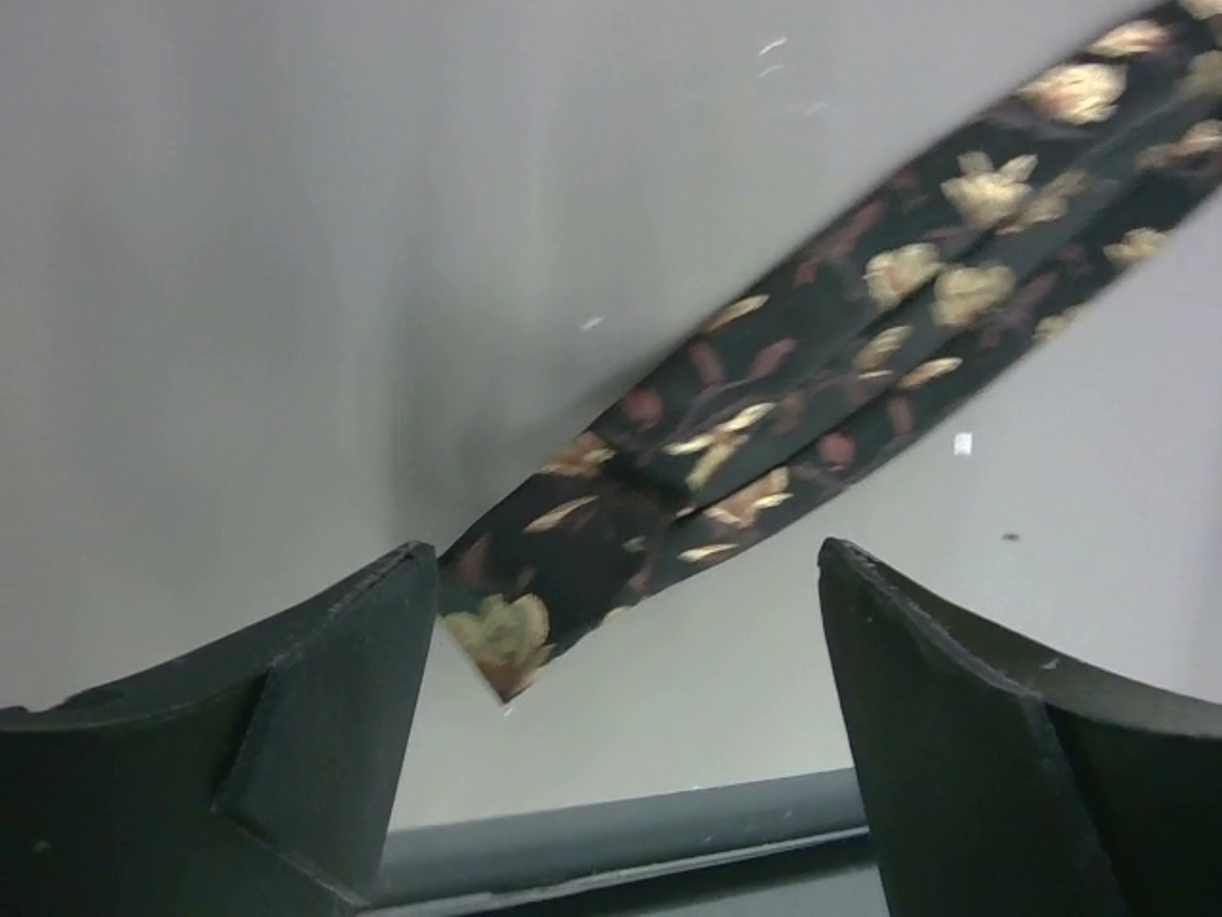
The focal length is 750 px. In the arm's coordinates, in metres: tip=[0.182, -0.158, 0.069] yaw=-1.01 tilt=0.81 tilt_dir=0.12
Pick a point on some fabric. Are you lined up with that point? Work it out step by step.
Fabric: at (974, 256)
Spot straight below the gripper: (596, 536)
Offset right in the image ≈ 0.147 m
Offset up in the image ≈ 0.069 m
Image right, in the arm's axes = (cos(yaw), sin(yaw)) = (cos(-1.01), sin(-1.01)) = (0.532, -0.847)
Image up, in the arm's axes = (-sin(yaw), cos(yaw)) = (0.847, 0.532)
Move = offset right × image right + offset up × image up = 0.147 × (0.532, -0.847) + 0.069 × (0.847, 0.532) = (0.137, -0.088) m
Target = tip + move = (0.182, -0.158) + (0.137, -0.088) = (0.319, -0.246) m
Distance to move = √(0.137² + (-0.088)²) = 0.163 m
Lined up (within 0.02 m)? 0.163 ≥ 0.02, so no
